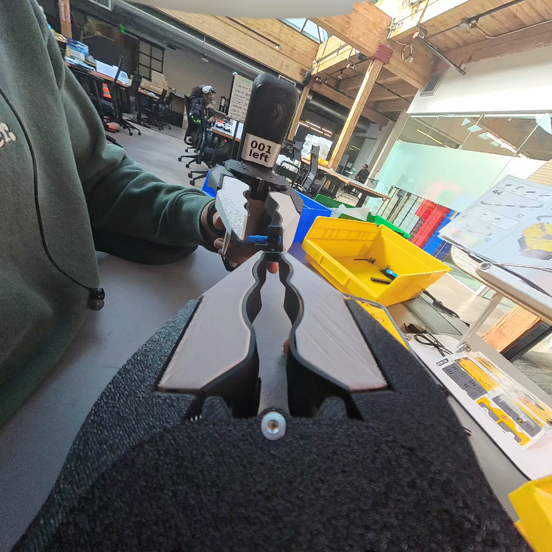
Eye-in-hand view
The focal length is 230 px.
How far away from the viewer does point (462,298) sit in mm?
3105
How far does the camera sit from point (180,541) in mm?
37
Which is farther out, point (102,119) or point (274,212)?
point (102,119)
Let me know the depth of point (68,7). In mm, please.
4286
